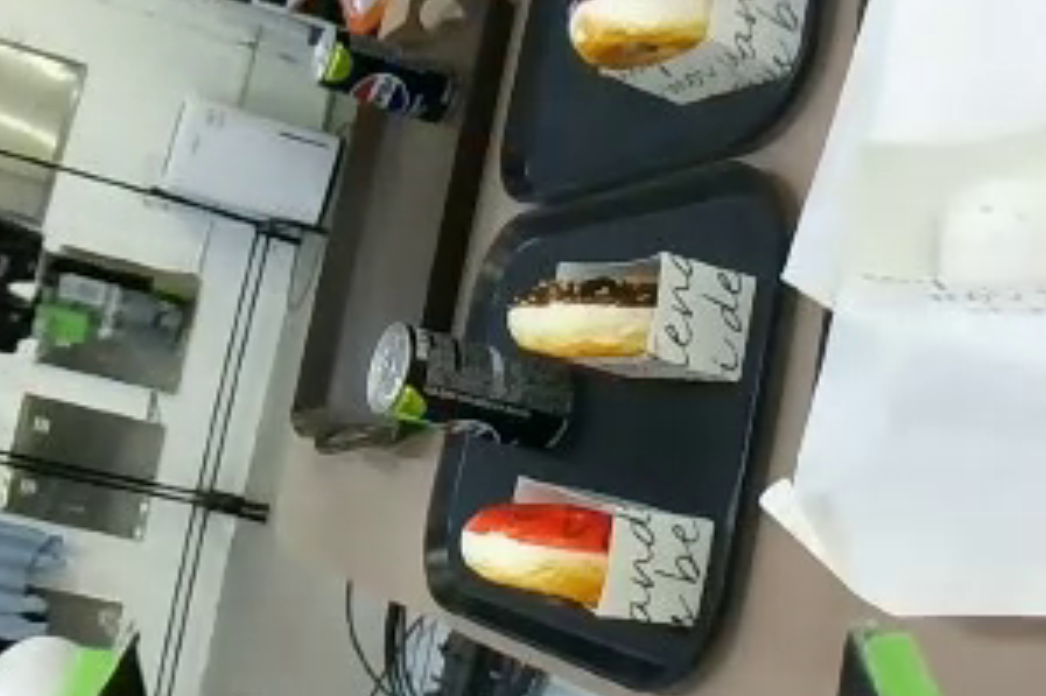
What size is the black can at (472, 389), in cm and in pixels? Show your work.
True size ≈ 11.9 cm
Endpoints: (373, 363), (569, 416)
Size in pixels = √((569 - 373)² + (416 - 363)²) = 203 px
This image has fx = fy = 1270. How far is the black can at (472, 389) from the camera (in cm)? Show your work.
Depth = focal length × true size / size in pixels = 1270 × 11.9 / 203 = 74.4 cm
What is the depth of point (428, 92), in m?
1.02
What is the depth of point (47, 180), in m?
4.20
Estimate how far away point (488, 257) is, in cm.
88.1
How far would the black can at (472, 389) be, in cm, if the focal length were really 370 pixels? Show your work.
Depth = focal length × true size / size in pixels = 370 × 11.9 / 203 = 21.7 cm
